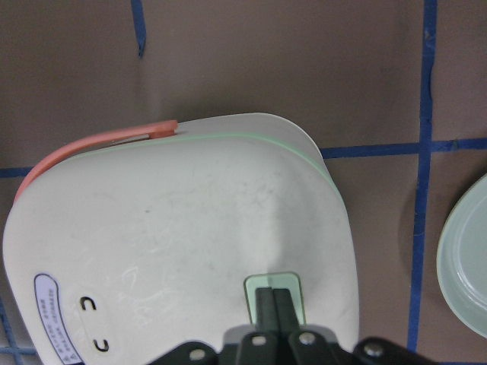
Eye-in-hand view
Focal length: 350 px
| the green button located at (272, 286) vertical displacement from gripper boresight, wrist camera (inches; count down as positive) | -0.5 |
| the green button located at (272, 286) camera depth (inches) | 6.3 |
